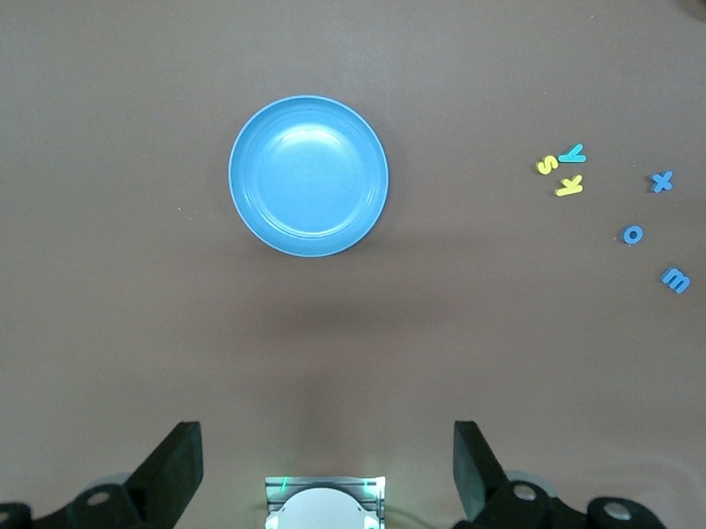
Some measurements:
Prompt: The point at (x=423, y=31) is how far from the camera?
Response: ~500 millimeters.

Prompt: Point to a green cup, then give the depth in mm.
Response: I can't find the green cup in this picture.

Prompt: Locate the blue plate and estimate the distance from the camera (mm).
Response: (x=309, y=176), 545 millimeters

Prompt: Distance, the point at (x=217, y=468) to the point at (x=520, y=313)?
Response: ~532 millimeters.

